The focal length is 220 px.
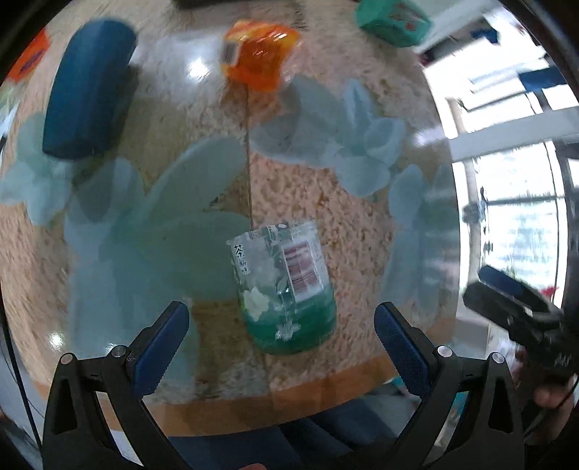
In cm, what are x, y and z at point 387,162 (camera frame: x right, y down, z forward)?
(11.6, -8.8, 22.1)

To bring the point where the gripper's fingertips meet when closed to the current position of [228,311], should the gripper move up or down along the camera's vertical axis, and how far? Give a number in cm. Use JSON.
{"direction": "down", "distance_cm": 2.3}

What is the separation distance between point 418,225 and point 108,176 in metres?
0.328

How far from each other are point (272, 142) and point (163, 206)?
105 millimetres

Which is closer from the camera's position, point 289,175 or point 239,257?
point 239,257

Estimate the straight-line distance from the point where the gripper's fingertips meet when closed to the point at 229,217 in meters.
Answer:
0.079

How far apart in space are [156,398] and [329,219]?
243 millimetres

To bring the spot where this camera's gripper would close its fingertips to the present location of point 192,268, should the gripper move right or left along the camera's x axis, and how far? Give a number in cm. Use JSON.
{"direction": "left", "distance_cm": 7.1}

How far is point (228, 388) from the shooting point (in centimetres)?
17.0

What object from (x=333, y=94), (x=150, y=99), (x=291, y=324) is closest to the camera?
(x=291, y=324)

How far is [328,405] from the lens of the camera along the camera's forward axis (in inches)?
8.05

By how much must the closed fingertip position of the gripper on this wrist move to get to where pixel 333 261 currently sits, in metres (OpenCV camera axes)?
(0.045, -0.015, 0.069)

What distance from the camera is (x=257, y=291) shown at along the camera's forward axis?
122mm

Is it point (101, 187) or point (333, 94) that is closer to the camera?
point (101, 187)

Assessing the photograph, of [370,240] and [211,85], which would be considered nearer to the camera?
[211,85]

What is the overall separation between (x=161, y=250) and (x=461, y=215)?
41.3cm

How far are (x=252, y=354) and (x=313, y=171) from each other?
0.172 metres

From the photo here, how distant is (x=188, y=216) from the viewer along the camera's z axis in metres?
0.159

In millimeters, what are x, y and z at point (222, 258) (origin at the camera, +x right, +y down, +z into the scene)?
(-49, 14, 169)

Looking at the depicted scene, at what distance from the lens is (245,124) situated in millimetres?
171

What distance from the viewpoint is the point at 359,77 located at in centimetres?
21.1

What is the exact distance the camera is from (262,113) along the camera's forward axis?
0.175 m

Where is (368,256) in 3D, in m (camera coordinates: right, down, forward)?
(0.084, 0.016, 0.213)

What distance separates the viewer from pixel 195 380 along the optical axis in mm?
160

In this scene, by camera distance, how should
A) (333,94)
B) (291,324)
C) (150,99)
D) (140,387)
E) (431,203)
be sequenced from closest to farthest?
(140,387)
(291,324)
(150,99)
(333,94)
(431,203)

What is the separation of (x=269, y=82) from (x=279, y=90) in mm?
47

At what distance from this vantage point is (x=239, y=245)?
12.3 cm
